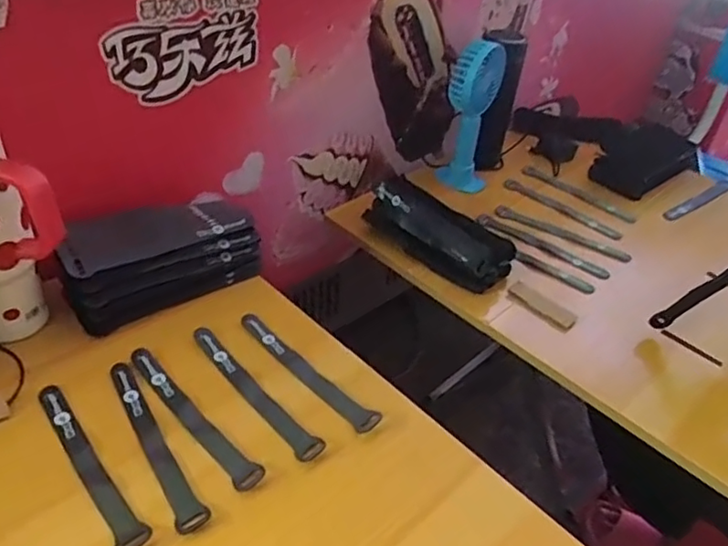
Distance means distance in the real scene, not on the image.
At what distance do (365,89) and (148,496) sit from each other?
0.61m

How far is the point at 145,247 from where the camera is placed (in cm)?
62.1

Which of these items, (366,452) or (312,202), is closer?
(366,452)

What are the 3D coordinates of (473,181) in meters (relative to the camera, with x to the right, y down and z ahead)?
(0.174, -0.145, 0.951)

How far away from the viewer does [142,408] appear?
0.55 metres

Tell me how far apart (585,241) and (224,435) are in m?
0.60

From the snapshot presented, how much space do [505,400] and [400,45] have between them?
0.62 meters

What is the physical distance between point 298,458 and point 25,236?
0.32 meters

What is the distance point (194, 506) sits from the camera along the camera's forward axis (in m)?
0.48

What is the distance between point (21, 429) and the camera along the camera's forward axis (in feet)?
1.72

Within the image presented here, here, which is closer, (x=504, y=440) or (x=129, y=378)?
(x=129, y=378)

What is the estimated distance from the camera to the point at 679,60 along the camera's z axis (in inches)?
54.05

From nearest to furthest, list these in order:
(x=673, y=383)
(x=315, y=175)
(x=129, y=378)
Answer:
(x=129, y=378)
(x=673, y=383)
(x=315, y=175)

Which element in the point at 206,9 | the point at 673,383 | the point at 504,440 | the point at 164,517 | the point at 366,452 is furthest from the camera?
the point at 504,440

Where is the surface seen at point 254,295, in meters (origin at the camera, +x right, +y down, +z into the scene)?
(-0.124, 0.025, 0.679)

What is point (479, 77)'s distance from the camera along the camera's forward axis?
2.728 feet

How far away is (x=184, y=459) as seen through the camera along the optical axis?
1.682 ft

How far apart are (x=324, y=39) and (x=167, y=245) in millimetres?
333

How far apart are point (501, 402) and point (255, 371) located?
60.8 centimetres

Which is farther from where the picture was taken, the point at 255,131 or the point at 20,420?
the point at 255,131

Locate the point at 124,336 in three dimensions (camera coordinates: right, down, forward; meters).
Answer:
(-0.247, 0.065, 0.619)

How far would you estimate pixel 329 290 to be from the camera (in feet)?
4.01

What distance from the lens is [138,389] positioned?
0.57m
